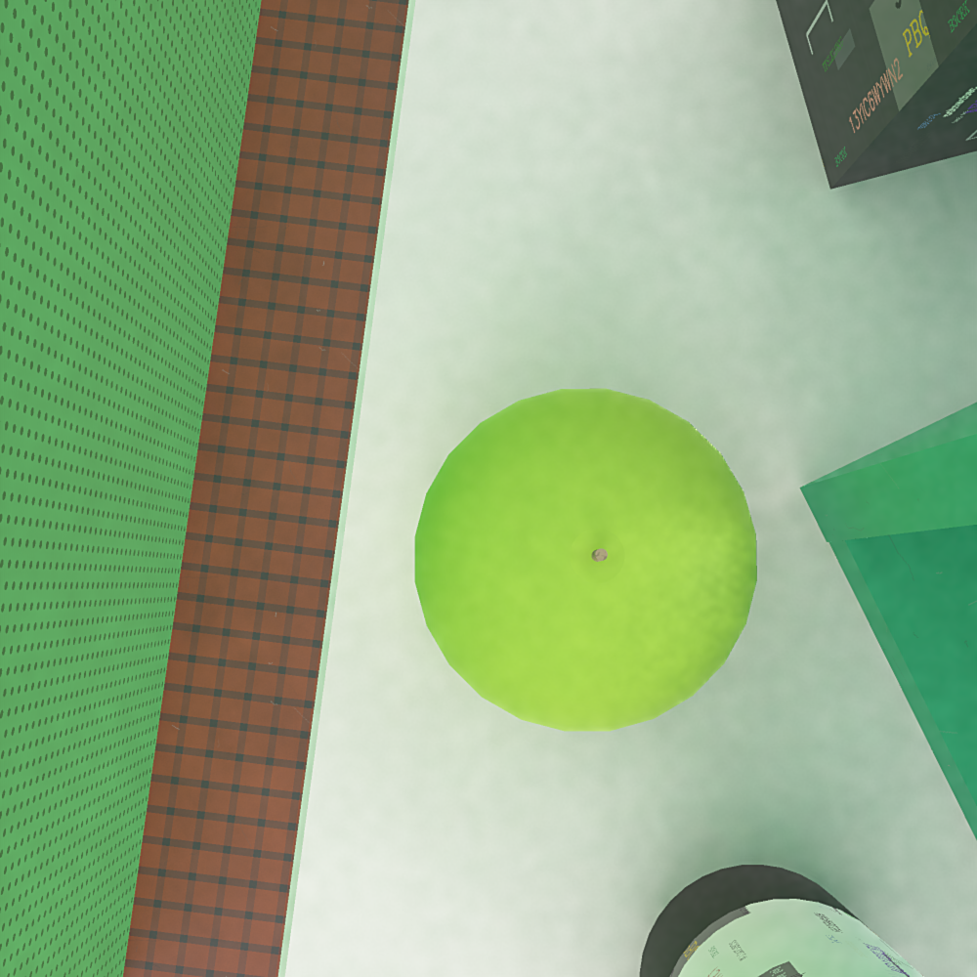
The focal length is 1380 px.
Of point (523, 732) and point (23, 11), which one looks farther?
point (23, 11)

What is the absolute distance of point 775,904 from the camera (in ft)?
1.036

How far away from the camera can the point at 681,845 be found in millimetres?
360

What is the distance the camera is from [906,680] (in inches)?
13.98

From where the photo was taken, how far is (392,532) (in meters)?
0.366

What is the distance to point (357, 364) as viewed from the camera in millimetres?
1154

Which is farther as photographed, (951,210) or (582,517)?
(951,210)

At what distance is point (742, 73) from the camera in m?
0.375

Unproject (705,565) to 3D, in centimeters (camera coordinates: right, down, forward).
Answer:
(4.7, 1.6, 29.7)

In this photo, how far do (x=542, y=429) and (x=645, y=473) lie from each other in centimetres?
2.5

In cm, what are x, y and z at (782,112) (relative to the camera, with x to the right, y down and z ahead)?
(7.9, -10.2, 37.4)

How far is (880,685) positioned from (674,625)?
0.096m

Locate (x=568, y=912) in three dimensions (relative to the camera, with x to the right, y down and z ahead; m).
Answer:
(0.021, 0.110, 0.359)

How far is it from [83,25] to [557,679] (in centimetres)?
57.5

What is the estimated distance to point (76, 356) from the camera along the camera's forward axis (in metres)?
0.798

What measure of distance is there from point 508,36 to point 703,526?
0.157 m

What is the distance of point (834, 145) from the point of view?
359mm

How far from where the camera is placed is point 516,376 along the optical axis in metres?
0.369

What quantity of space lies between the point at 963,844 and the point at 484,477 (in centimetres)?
16.8

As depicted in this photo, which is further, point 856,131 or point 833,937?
point 856,131

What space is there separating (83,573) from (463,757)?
56.2cm

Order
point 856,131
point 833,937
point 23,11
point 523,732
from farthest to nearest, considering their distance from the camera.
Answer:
point 23,11 > point 523,732 > point 856,131 > point 833,937

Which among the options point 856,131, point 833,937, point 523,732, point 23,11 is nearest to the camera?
point 833,937
